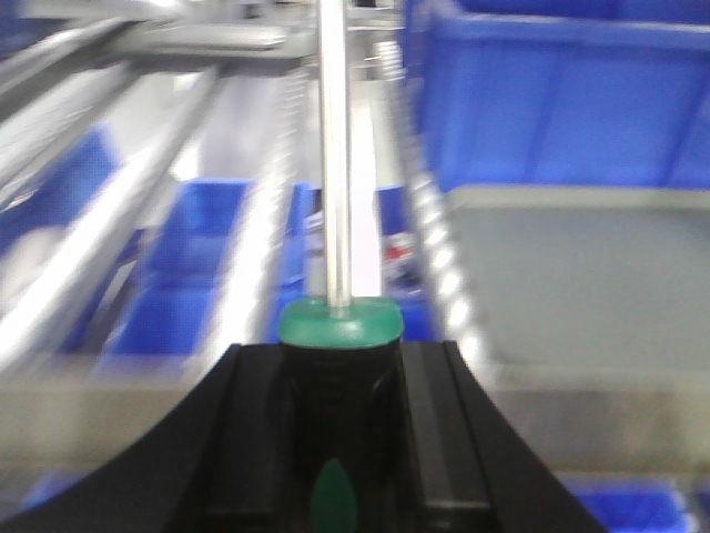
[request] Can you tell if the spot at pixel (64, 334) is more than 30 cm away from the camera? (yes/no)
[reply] yes
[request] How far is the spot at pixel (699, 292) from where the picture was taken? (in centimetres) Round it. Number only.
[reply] 43
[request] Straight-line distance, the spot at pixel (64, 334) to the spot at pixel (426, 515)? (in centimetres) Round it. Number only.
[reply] 42
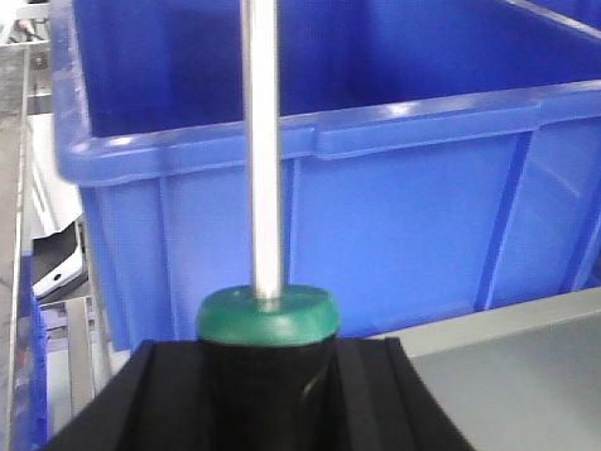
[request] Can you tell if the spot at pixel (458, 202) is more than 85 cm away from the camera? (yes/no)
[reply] no
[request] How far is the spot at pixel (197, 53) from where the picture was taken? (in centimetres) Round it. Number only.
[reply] 72
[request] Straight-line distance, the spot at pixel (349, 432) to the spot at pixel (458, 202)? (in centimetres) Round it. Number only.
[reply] 30
